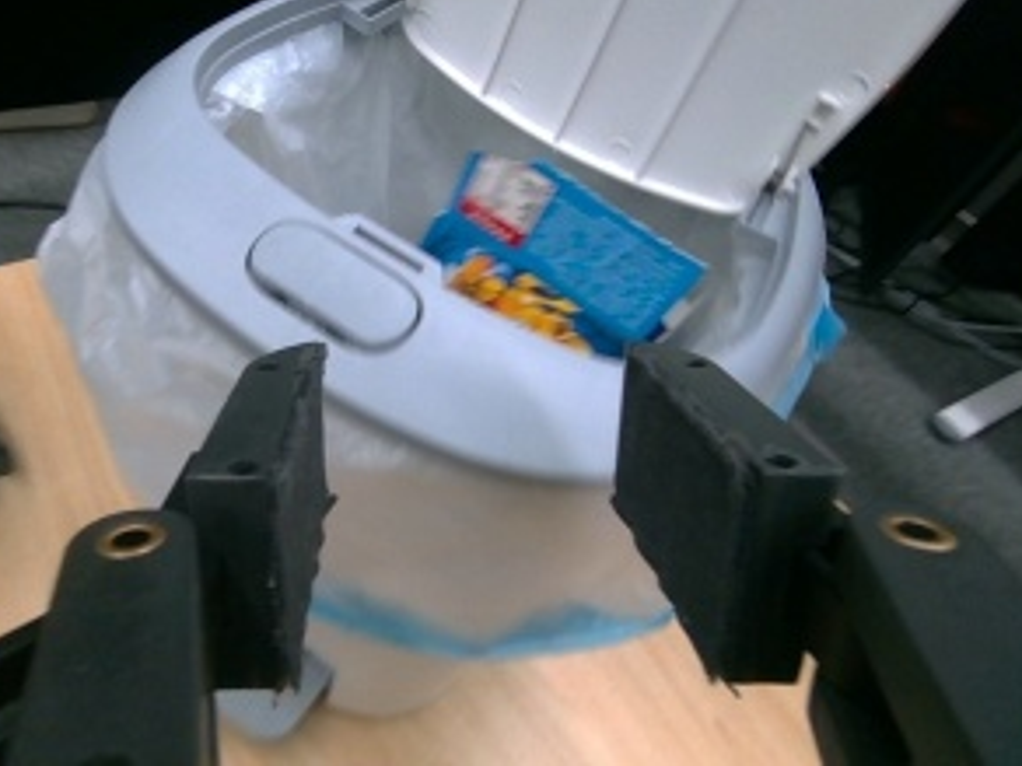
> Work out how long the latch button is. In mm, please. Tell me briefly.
40mm.
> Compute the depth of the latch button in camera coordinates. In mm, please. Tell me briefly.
The depth is 165mm.
